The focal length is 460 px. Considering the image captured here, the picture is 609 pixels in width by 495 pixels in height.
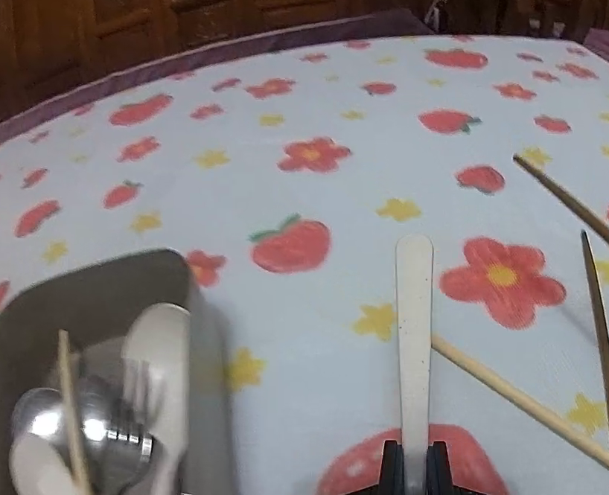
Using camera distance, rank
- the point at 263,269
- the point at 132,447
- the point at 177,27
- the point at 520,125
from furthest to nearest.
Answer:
1. the point at 177,27
2. the point at 520,125
3. the point at 263,269
4. the point at 132,447

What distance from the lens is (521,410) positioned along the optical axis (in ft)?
0.579

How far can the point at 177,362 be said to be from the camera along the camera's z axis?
19.6cm

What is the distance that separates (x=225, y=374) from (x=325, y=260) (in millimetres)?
89

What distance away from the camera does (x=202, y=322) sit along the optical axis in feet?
0.629

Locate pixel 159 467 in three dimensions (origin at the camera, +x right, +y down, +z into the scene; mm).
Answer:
(-70, 93, 182)

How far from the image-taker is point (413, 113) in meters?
0.401

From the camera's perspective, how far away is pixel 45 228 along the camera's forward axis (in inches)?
14.20

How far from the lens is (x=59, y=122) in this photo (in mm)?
569

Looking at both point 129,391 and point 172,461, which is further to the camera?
point 129,391

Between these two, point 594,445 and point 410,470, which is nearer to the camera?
point 410,470

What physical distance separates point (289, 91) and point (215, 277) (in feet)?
0.892

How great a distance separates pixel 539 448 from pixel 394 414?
6.6 centimetres

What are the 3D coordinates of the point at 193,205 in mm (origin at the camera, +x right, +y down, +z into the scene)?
(-82, -33, 333)

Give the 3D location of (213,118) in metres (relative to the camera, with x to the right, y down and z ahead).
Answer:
(-0.096, -0.131, 0.448)

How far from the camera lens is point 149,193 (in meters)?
0.360

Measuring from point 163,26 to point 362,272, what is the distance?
113.0 centimetres

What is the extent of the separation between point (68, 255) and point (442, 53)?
478mm

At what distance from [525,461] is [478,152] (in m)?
0.249

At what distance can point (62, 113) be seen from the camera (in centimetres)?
96.1

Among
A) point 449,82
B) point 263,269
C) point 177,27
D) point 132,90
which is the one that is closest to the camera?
point 263,269

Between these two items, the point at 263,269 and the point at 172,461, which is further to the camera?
the point at 263,269

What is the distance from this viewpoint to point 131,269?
0.214 metres
